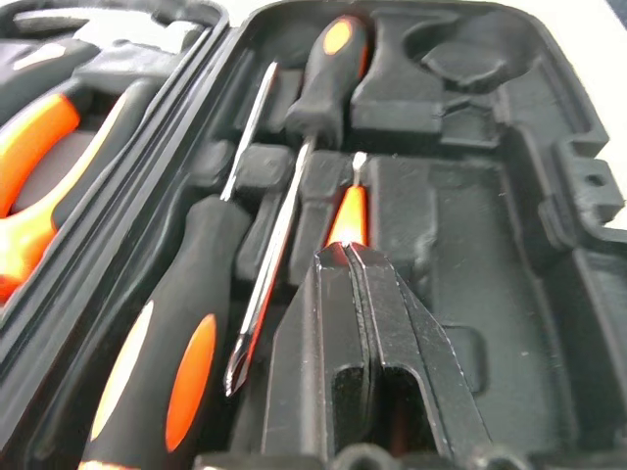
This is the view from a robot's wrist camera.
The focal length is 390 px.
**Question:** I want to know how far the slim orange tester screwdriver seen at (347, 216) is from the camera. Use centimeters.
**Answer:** Around 11.2 centimetres

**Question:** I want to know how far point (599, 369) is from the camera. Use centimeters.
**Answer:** Around 8.7 centimetres

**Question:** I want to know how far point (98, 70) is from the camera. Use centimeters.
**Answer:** Around 16.5 centimetres

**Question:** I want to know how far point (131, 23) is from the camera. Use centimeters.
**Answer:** Around 19.5 centimetres

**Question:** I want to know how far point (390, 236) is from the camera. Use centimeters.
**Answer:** Around 10.2 centimetres

